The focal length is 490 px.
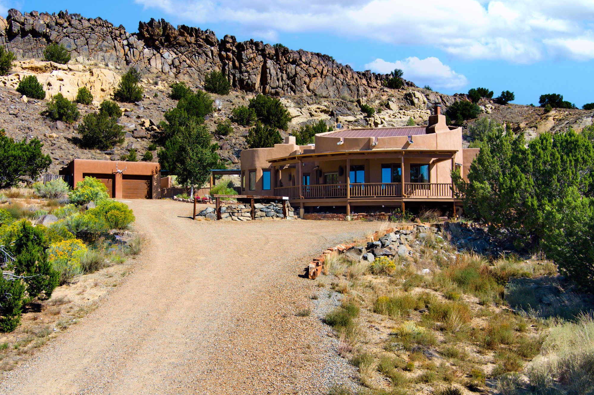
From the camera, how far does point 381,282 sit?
12.9 metres

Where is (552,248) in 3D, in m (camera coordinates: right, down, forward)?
(6.17, 1.23, 11.89)

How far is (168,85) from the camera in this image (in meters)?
68.0

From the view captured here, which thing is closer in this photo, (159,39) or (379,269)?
(379,269)

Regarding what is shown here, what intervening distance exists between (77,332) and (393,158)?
18.3m

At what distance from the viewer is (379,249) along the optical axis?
48.8 ft

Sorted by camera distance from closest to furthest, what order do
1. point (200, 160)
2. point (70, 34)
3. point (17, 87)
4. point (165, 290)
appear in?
point (165, 290), point (200, 160), point (17, 87), point (70, 34)

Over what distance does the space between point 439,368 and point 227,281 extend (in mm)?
5917

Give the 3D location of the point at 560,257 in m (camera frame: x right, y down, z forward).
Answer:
(6.22, 1.41, 11.67)

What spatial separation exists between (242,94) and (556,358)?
68.2 meters

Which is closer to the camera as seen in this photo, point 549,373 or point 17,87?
point 549,373

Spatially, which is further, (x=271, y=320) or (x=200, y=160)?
(x=200, y=160)

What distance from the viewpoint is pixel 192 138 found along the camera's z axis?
36790mm

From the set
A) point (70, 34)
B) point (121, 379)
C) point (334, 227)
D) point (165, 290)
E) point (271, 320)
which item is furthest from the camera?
point (70, 34)

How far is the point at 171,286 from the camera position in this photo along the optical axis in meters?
12.1

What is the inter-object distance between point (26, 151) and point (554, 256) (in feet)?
93.4

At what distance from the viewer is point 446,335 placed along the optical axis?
9.67 meters

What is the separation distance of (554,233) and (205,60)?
228ft

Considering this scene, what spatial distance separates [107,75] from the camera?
6078cm

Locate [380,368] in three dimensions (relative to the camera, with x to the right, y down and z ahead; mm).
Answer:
(1372, 2818, 8121)

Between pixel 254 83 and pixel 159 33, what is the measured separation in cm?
1601

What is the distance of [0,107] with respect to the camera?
48.9m

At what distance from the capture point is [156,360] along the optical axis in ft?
27.2
